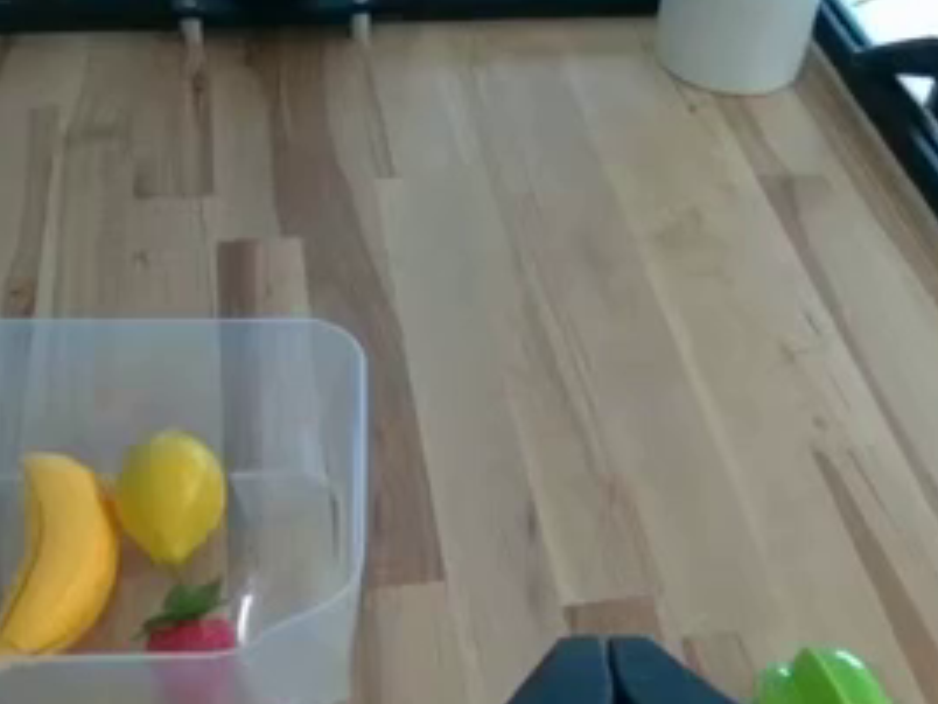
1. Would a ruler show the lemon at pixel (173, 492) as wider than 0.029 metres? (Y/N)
Y
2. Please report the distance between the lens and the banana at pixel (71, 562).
0.425 metres from the camera.
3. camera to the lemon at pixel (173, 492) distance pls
Estimated at 0.442 metres.
